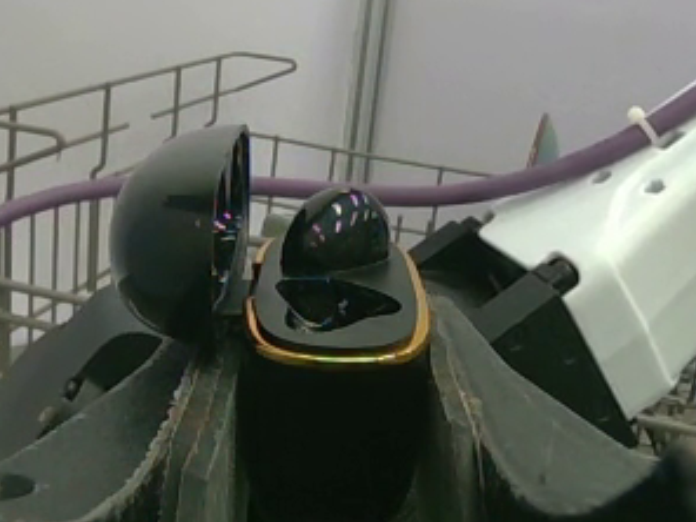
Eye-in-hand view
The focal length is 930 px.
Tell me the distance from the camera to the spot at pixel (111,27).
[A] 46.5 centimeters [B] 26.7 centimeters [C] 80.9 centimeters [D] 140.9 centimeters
C
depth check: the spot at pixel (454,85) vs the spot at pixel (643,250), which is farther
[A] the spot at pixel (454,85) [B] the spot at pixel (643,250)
A
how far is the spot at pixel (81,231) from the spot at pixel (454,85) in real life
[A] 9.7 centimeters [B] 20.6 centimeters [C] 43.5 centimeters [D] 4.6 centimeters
C
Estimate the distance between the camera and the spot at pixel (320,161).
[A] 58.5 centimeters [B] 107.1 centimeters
B
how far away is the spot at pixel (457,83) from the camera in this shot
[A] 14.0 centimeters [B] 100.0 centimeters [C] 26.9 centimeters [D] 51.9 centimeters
B
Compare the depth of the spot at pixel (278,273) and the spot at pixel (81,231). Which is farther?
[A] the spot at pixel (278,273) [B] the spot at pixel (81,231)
B
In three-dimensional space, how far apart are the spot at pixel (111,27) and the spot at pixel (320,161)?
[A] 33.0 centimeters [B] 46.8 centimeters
A
